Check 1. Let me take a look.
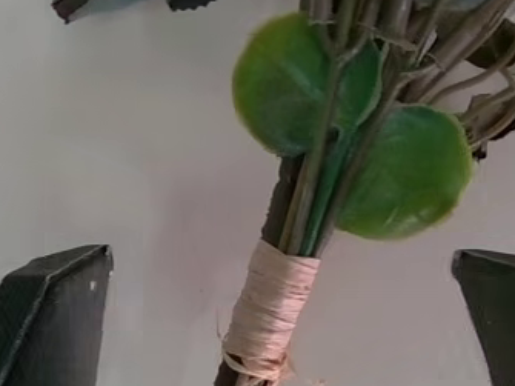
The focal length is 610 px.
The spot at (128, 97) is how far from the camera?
Approx. 5.6in.
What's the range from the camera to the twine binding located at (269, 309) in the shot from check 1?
Approx. 4.5in.
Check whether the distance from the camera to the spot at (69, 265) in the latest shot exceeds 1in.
Yes.
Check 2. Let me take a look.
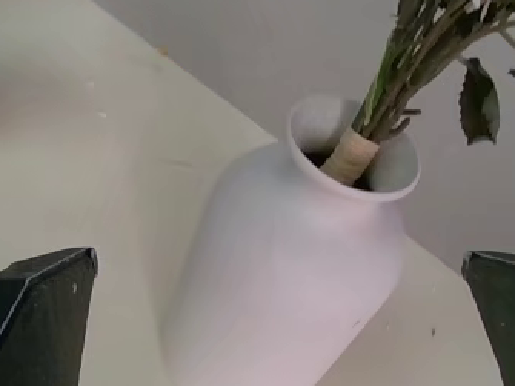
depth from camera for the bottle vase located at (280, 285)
Approx. 8.1in.
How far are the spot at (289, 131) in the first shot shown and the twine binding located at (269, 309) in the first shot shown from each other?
Approx. 1.3in.
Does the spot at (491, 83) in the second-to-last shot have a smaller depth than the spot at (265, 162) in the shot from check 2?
Yes.
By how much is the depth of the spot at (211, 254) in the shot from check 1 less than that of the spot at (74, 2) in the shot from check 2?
12.2in.
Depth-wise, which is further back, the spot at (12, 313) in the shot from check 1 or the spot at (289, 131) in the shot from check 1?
The spot at (289, 131) in the shot from check 1.
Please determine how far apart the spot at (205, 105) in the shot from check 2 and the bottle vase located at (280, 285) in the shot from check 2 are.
Approx. 9.1in.
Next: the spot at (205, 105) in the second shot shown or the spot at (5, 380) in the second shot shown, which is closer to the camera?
The spot at (5, 380) in the second shot shown.
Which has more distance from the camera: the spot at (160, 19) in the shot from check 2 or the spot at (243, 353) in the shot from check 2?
The spot at (160, 19) in the shot from check 2.
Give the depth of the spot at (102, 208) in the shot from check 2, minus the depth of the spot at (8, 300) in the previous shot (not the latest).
10.0in.
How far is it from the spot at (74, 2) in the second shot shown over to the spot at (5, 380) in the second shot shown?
Approx. 16.9in.
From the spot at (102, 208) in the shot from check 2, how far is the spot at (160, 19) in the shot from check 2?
Approx. 7.9in.
